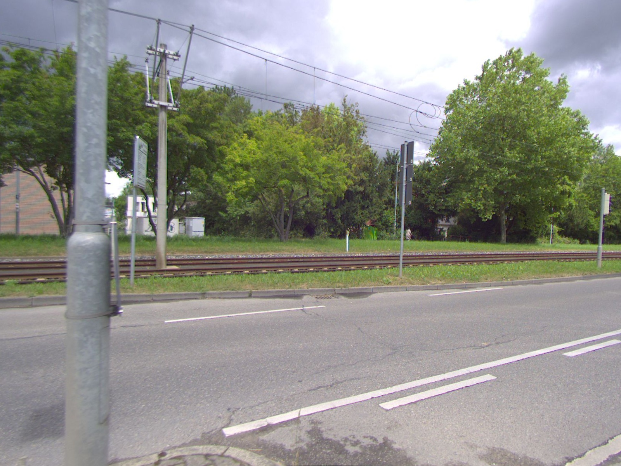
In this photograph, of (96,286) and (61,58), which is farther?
(96,286)

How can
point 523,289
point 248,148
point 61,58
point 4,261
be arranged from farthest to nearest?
point 248,148 > point 4,261 > point 523,289 > point 61,58

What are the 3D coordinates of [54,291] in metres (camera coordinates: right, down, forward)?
(-4.91, 1.08, 7.60)

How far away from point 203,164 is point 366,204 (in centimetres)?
1903

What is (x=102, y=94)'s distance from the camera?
68.9 inches

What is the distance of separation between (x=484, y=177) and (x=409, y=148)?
27078 millimetres

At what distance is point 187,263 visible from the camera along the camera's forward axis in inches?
562

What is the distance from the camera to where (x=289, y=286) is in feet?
29.3

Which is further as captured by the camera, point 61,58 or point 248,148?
point 248,148

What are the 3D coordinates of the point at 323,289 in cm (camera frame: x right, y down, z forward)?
(33, 131, 913)

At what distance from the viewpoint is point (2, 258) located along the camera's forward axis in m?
14.1

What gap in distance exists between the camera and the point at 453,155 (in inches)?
1503

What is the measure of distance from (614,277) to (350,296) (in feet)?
35.5

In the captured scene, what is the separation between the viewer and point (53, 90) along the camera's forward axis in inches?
59.1

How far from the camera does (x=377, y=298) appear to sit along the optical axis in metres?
8.37

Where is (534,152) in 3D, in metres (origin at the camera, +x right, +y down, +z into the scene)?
(18.84, -6.47, 31.27)

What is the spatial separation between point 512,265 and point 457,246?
13.3 metres

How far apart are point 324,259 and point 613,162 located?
67.3m

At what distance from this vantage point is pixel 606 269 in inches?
567

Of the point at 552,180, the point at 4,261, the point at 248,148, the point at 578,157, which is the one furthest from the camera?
the point at 552,180

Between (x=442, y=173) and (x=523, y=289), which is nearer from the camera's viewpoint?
(x=523, y=289)

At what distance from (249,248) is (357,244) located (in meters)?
7.32

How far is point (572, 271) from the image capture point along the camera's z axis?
13.4 m
